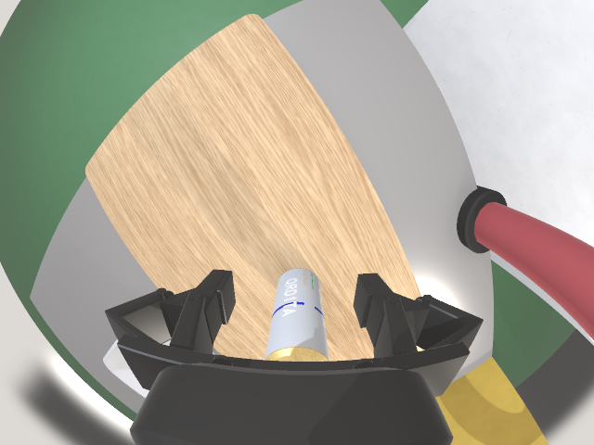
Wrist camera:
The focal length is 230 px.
- Robot self-check: advance 0.1 metres in gripper direction; still short of the can @ [298, 320]? Yes or no?
= no
- how far ahead of the gripper tips is the surface at [212, 233] along its axis
Answer in metres.
= 0.159
- Where is the surface at [403, 146] relative to my fingertips, in my own frame in metres?
= right 0.121, up 0.079 and forward 0.155
